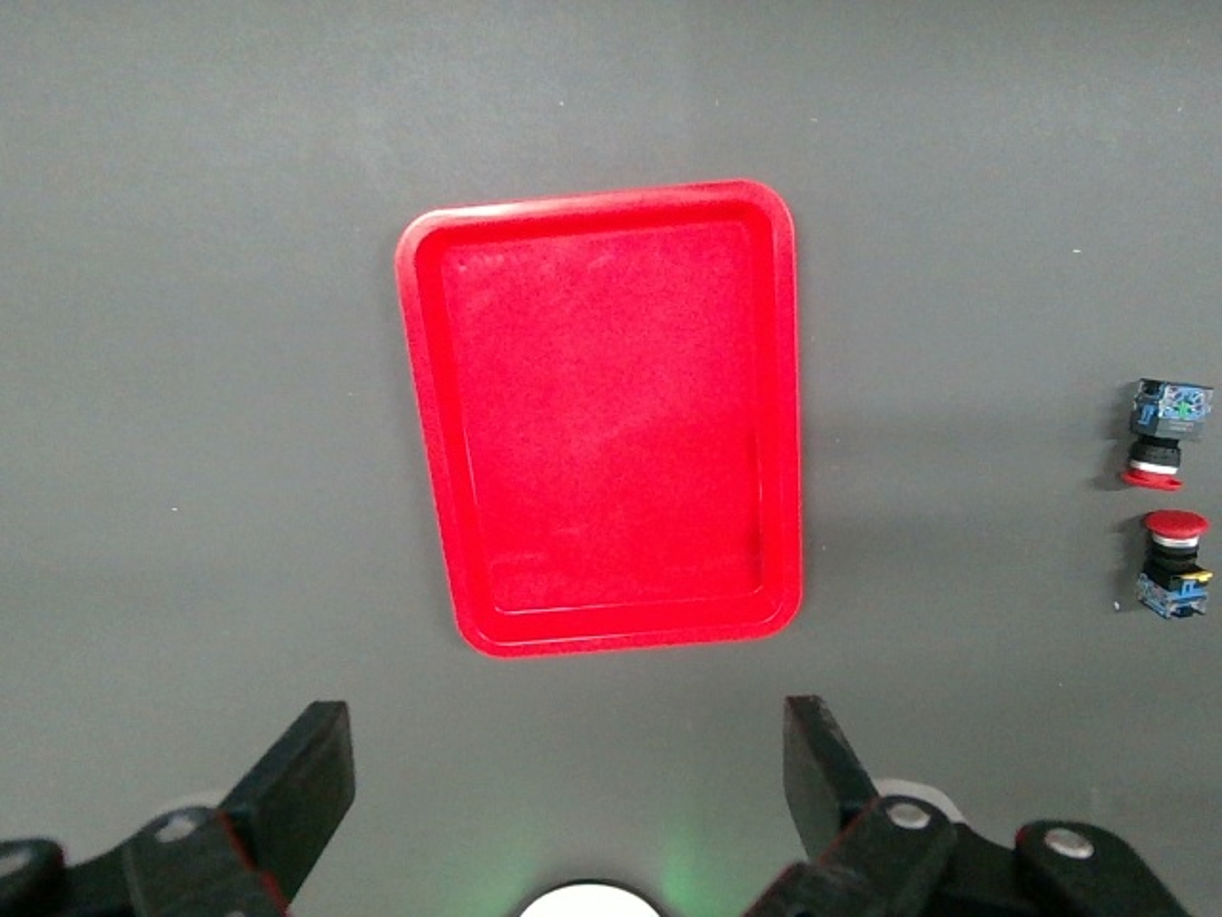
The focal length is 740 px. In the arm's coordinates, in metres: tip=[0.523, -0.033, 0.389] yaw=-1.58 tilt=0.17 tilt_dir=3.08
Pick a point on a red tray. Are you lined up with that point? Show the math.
Red tray: at (602, 423)
Going straight down, the gripper lands at: (606, 412)
Error right in the image ≈ -0.004 m
Error up in the image ≈ -0.008 m
Image right, in the arm's axes = (cos(yaw), sin(yaw)) = (cos(-1.58), sin(-1.58)) = (-0.009, -1.000)
Image up, in the arm's axes = (-sin(yaw), cos(yaw)) = (1.000, -0.009)
Move = error right · image right + error up · image up = -0.004 · (-0.009, -1.000) + (-0.008) · (1.000, -0.009) = (-0.008, 0.004) m
Goal = tip + move = (0.523, -0.033) + (-0.008, 0.004) = (0.515, -0.029) m
Length of the move = √((-0.008)² + 0.004²) = 0.009 m
Lined up (within 0.02 m)? 0.009 < 0.02, so yes
